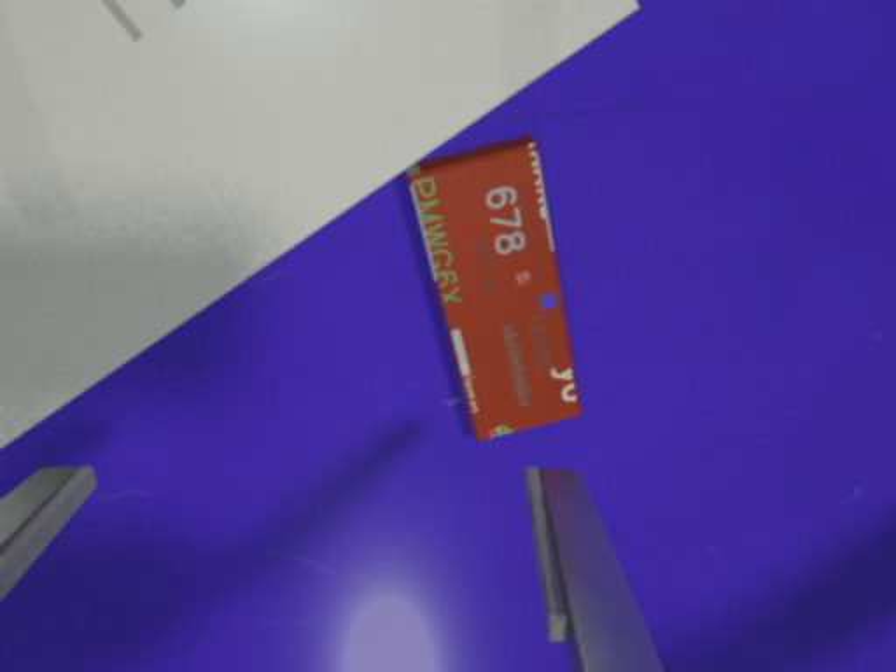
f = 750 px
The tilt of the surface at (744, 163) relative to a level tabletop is 0 degrees.
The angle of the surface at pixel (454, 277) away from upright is 90 degrees.
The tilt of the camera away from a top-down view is 29 degrees.
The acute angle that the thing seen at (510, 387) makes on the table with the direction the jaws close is 78 degrees.
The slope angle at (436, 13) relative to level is 0 degrees.
